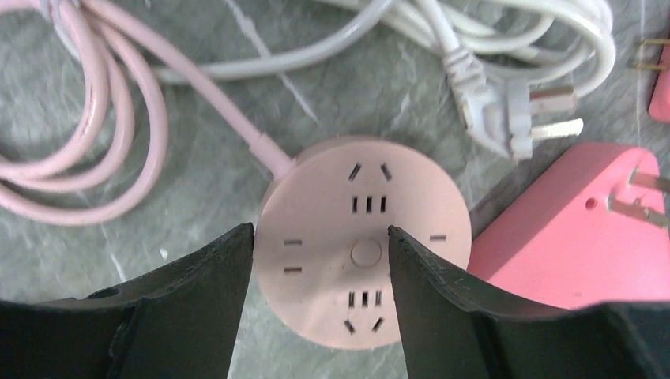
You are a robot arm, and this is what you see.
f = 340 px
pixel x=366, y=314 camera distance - 161 millimetres.
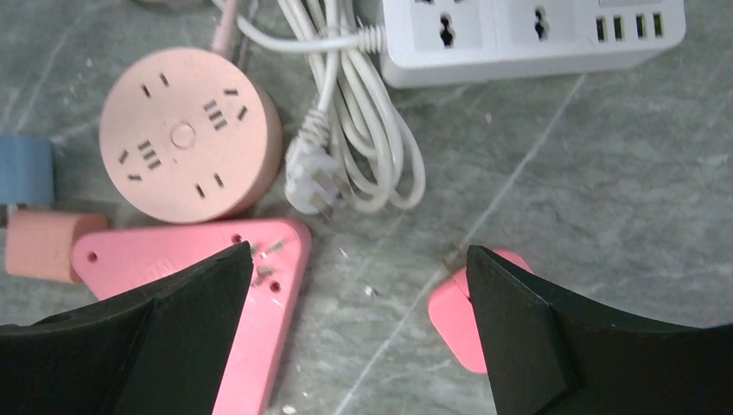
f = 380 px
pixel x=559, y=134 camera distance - 230 millimetres.
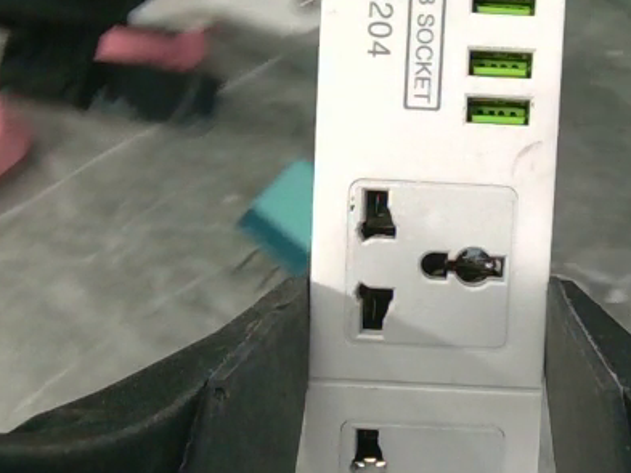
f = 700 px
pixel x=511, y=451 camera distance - 144 millimetres.
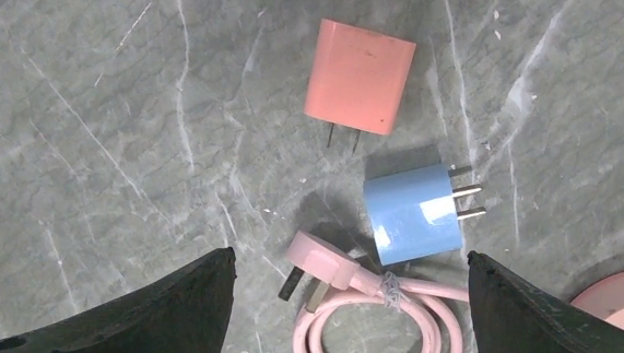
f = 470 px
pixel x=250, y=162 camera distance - 254 millimetres.
